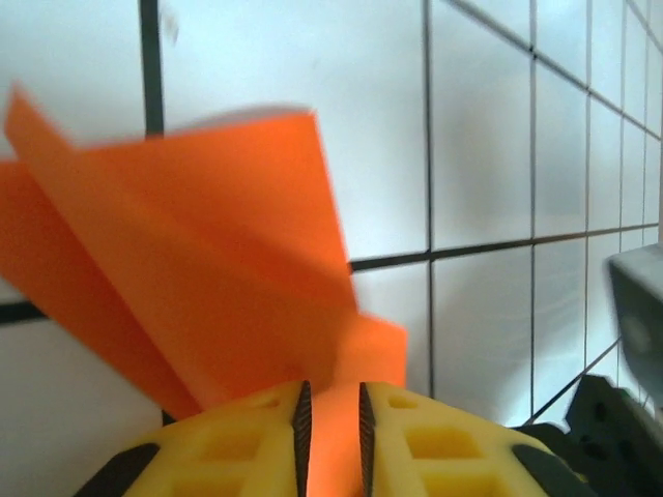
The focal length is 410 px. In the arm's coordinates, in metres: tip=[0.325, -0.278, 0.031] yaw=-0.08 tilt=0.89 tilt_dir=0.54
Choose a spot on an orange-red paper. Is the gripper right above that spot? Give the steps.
Orange-red paper: pixel (184, 253)
Where the gripper would land: (282, 380)
Offset right in the image ≈ -0.029 m
Offset up in the image ≈ 0.034 m
Image right, in the arm's axes = (cos(yaw), sin(yaw)) = (cos(-0.08), sin(-0.08)) = (0.997, -0.080)
Image up, in the arm's axes = (-sin(yaw), cos(yaw)) = (0.080, 0.997)
Move = offset right × image right + offset up × image up = -0.029 × (0.997, -0.080) + 0.034 × (0.080, 0.997) = (-0.026, 0.036) m
Goal = tip + move = (0.325, -0.278) + (-0.026, 0.036) = (0.299, -0.242) m
Distance to move = √((-0.026)² + 0.036²) = 0.044 m
Lined up (within 0.02 m)? 0.044 ≥ 0.02, so no
